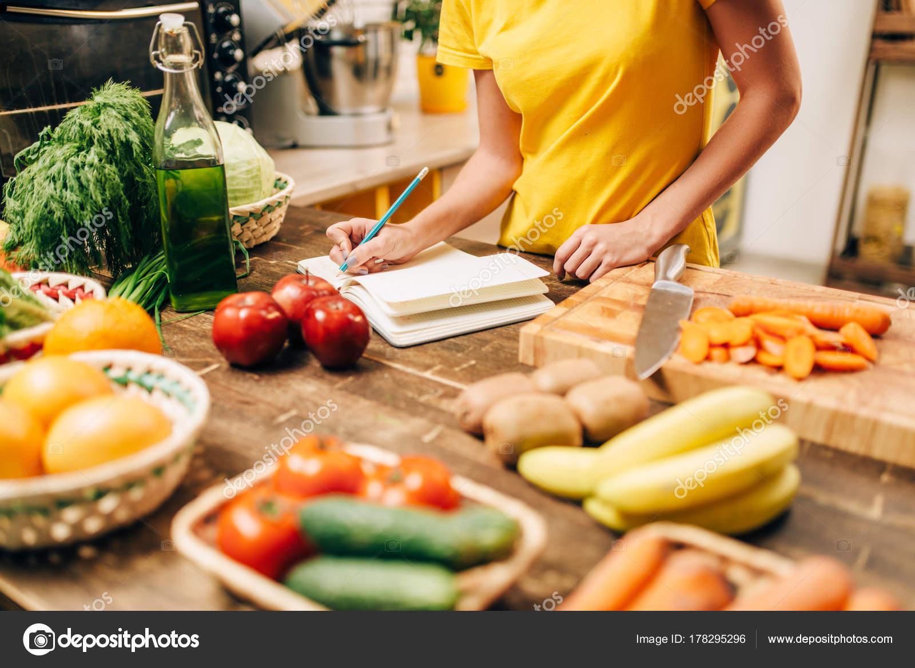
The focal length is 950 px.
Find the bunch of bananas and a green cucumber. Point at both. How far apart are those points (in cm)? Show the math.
Bunch of bananas: at (683, 466), depth ≈ 61.4 cm
Green cucumber: at (409, 532), depth ≈ 56.8 cm
Offset in the image plane ≈ 17.8 cm
Depth offset = 61.4 − 56.8 = 4.6 cm
Straight-line distance = √(offset in the image plane² + depth offset²) = √(17.8² + 4.6²) = 18.4 cm
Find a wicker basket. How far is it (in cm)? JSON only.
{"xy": [283, 597], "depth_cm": 54.2}
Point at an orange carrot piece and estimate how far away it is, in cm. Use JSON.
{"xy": [817, 311], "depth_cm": 86.2}
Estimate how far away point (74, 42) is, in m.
1.32
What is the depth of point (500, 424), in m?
0.69
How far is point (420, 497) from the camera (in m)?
0.60
